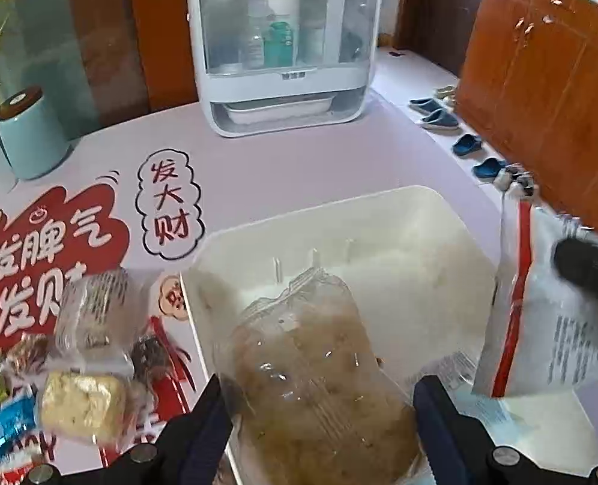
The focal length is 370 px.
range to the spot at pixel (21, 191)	0.481 m
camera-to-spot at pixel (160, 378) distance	0.294 m
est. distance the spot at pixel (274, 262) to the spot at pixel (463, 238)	0.174 m
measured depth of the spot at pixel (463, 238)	0.308 m
